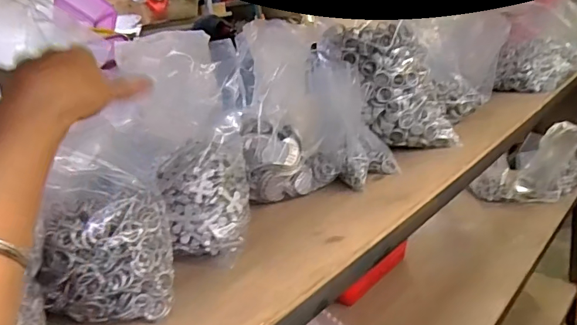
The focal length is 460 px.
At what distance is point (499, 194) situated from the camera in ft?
4.505

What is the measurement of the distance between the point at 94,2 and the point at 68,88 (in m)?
1.342

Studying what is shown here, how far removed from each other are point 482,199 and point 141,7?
5.646ft

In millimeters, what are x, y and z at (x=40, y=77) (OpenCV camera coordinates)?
(-169, -58, 310)

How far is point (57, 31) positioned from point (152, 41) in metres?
0.201

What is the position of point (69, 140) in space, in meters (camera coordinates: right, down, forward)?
(-0.330, -0.033, 0.689)

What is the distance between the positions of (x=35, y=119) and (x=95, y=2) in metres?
1.362

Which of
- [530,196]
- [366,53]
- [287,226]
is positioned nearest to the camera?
[287,226]

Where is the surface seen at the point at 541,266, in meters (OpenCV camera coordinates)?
(0.987, 0.406, 1.781)

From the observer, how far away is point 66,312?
434 mm

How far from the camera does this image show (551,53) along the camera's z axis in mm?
1101

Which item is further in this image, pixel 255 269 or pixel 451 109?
pixel 451 109

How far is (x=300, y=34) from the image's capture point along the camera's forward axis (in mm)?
701

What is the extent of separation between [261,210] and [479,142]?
0.413m

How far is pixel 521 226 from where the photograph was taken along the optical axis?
1.194 m

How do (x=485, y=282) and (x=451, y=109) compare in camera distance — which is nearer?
(x=451, y=109)

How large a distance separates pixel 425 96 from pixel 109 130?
0.521 m

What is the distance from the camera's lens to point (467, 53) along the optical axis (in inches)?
40.54

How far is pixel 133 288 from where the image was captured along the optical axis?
0.428 metres

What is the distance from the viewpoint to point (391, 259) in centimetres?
107.3

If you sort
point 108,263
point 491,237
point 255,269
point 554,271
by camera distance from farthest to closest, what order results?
point 554,271 → point 491,237 → point 255,269 → point 108,263

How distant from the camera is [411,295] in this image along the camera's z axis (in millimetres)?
1004

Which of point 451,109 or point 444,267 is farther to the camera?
point 444,267
